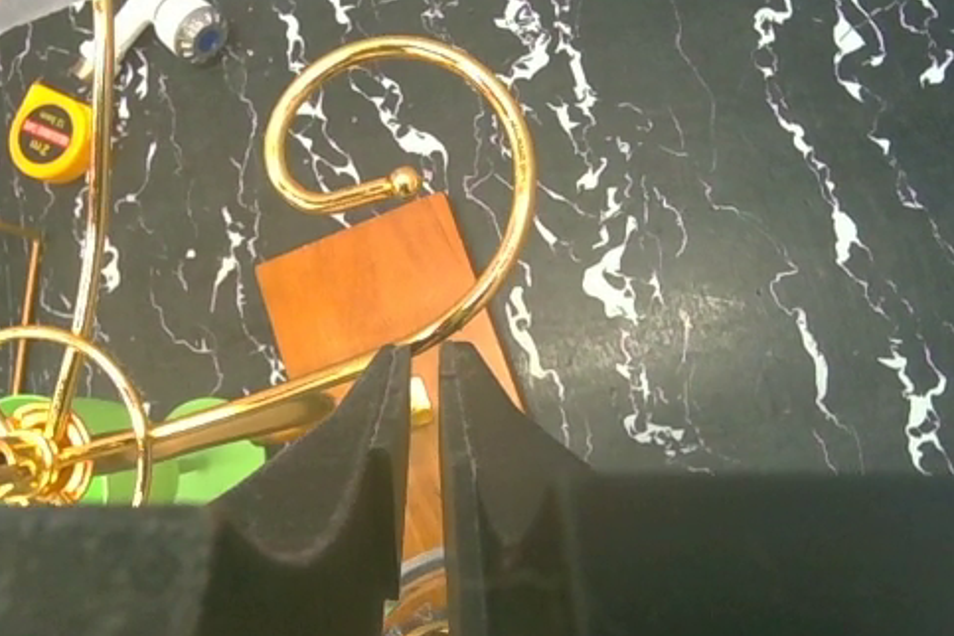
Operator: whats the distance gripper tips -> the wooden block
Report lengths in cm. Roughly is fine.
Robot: roughly 34cm
